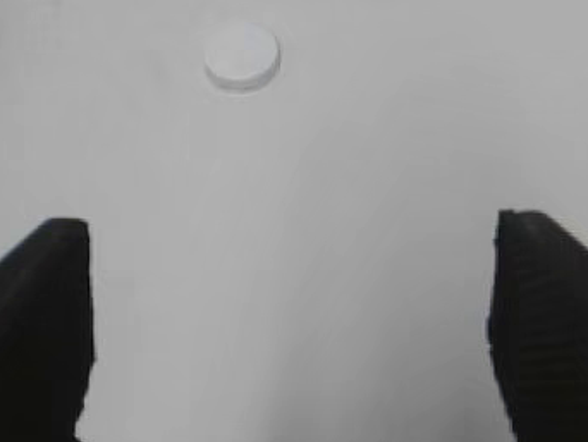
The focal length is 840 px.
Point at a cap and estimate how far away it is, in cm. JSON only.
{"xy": [241, 55], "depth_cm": 43.3}
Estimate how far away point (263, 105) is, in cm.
42.0
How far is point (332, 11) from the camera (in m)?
0.457
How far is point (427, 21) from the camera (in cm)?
45.2
